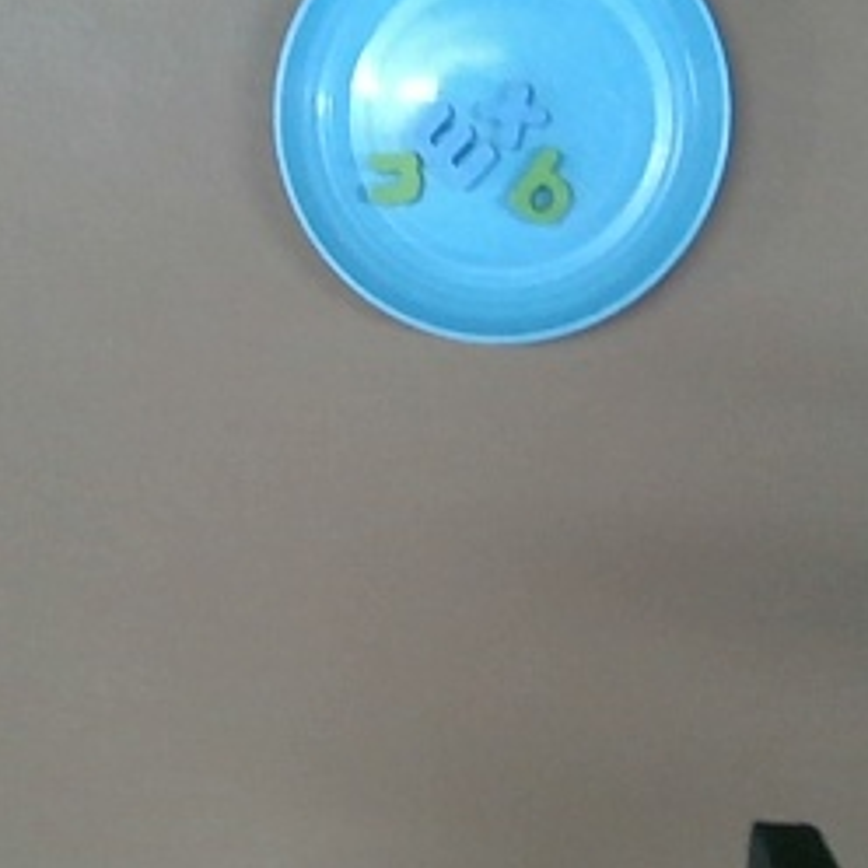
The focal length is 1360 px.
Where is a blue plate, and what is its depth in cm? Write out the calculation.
Location: (502, 117)
Opposite edges: (278, 112), (729, 112)
Size in the image = 729 - 278 = 451 px
Real size ≈ 19.9 cm
Distance from the camera = focal length · real size / size in the image = 1360 · 19.9 / 451 = 60.0 cm
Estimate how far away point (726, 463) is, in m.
0.639
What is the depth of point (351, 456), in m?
0.646
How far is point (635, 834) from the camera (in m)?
0.669
